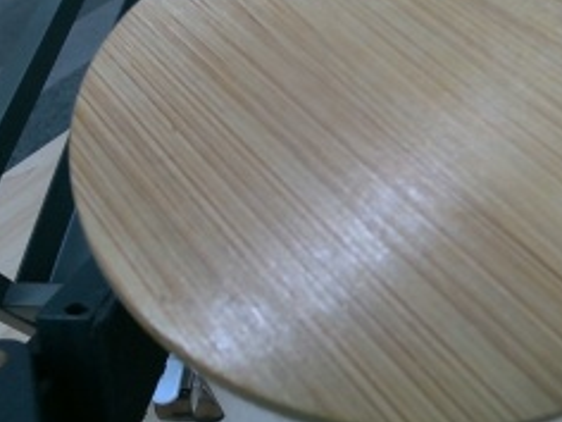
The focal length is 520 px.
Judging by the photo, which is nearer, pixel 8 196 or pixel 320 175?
pixel 320 175

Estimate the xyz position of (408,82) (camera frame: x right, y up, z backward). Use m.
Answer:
(0.016, 0.016, -0.065)

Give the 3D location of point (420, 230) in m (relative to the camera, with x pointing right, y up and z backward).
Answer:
(0.015, -0.002, -0.055)

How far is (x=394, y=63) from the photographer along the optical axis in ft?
0.218

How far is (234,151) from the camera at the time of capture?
61 mm

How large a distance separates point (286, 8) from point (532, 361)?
54 millimetres

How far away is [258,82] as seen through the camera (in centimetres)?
6.6

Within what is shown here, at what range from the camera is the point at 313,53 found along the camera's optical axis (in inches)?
2.67

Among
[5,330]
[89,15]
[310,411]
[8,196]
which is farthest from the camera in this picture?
[89,15]

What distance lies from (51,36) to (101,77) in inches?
7.58

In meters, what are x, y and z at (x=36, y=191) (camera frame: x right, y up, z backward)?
(-0.190, 0.015, -0.404)

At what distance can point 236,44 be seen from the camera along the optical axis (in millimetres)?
69

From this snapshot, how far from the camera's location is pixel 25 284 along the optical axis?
19.2 centimetres

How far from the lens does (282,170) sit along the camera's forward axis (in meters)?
0.059

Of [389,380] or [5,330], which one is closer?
[389,380]

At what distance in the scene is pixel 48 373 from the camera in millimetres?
71

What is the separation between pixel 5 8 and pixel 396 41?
7.185 feet

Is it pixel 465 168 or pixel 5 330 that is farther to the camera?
pixel 5 330

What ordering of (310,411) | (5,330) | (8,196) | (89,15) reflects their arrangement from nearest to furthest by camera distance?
1. (310,411)
2. (5,330)
3. (8,196)
4. (89,15)

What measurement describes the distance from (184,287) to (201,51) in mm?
33

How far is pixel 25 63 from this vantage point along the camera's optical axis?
0.217 meters

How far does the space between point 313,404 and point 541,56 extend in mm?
52
